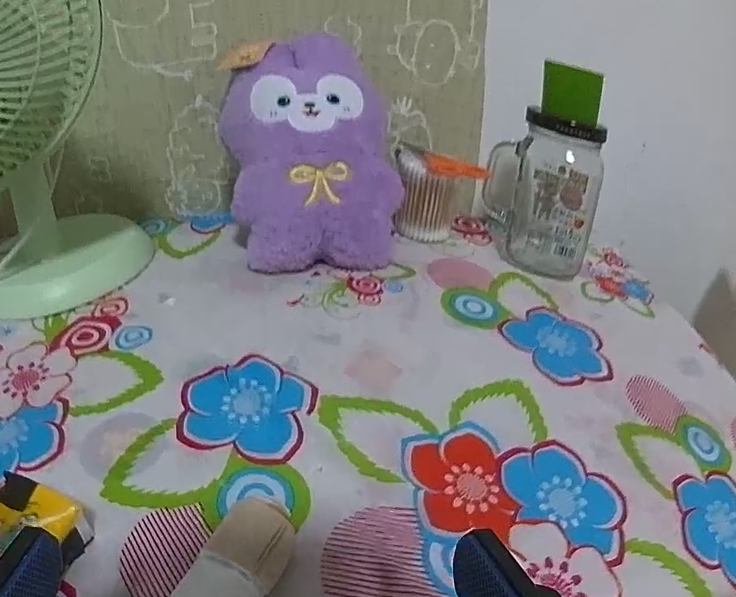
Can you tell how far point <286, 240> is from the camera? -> 374 mm, roughly.
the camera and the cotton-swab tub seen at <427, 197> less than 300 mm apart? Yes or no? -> No.
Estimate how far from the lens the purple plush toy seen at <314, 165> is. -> Approximately 370 mm.
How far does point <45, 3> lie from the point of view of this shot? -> 207 mm from the camera.
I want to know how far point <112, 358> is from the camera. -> I'd say 283 mm.
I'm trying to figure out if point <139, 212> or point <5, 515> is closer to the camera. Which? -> Point <5, 515>, it seems.
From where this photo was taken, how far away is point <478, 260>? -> Depth: 442 mm.
